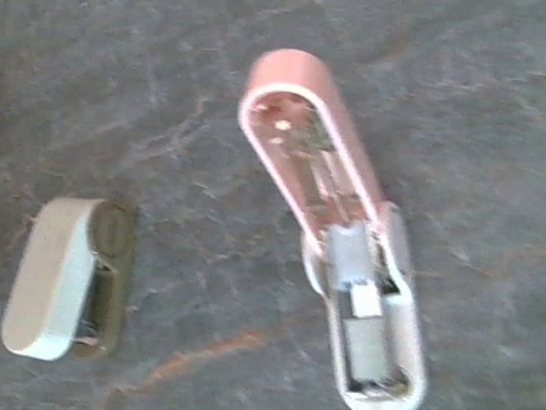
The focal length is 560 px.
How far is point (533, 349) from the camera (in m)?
0.163
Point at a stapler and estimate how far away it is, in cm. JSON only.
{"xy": [294, 118], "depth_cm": 14.1}
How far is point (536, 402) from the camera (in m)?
0.161
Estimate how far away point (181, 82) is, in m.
0.233
